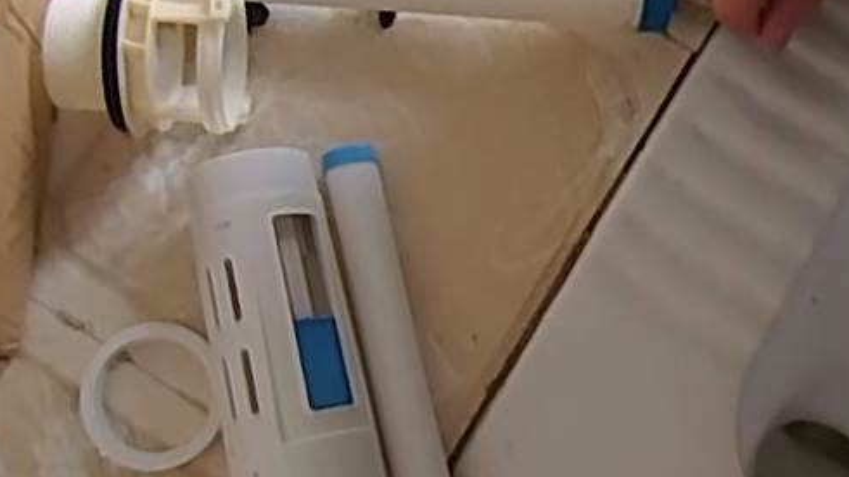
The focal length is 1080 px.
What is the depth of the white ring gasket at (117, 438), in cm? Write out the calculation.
Edges: (150, 321), (150, 476)
True size ≈ 7.7 cm
Size in the image = 476 - 321 = 155 px
Depth = focal length · true size / size in the image = 1080 · 7.7 / 155 = 53.7 cm
